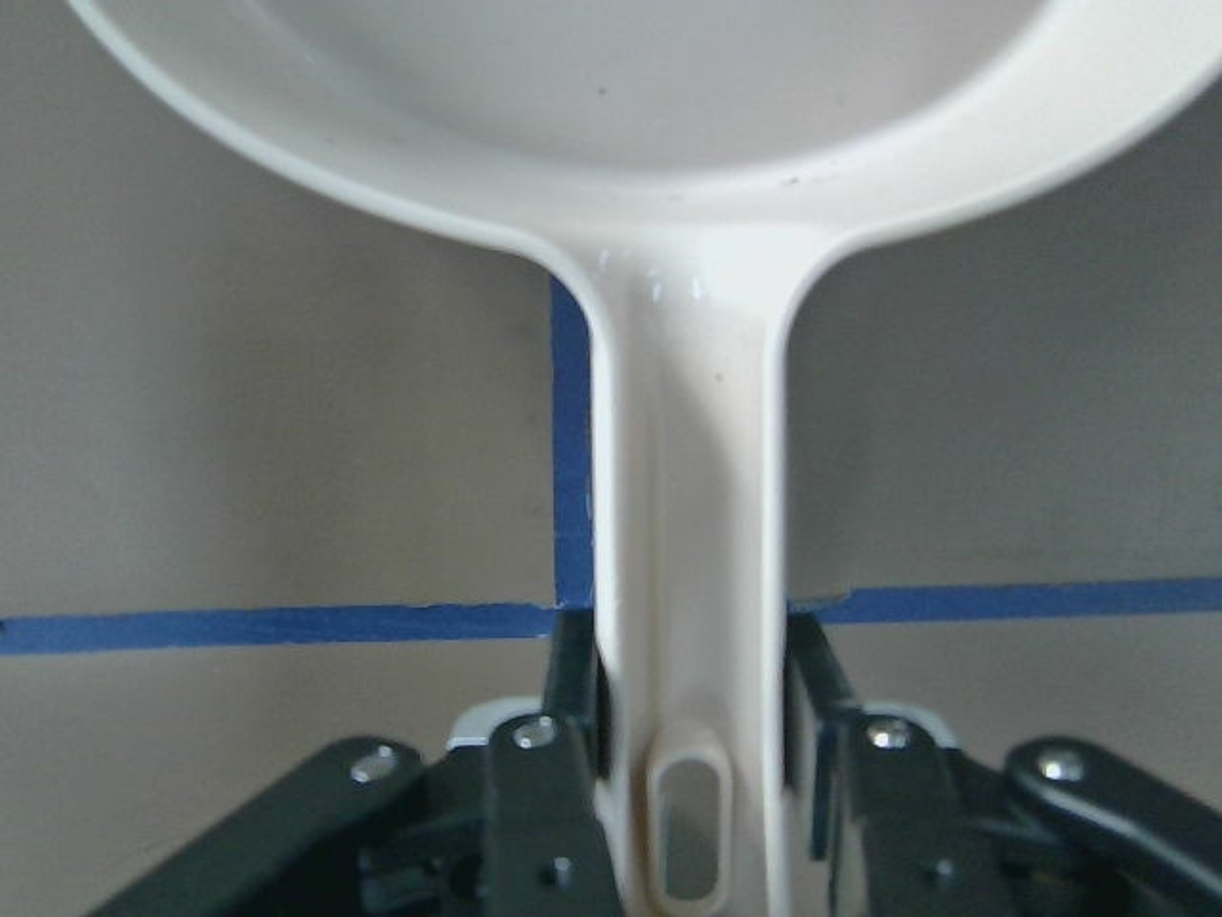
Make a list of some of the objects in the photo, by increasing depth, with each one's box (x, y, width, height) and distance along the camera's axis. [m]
1. blue tape: [552, 279, 42, 329], 0.203 m
2. blue tape: [0, 604, 556, 51], 0.208 m
3. blue tape: [790, 579, 432, 46], 0.216 m

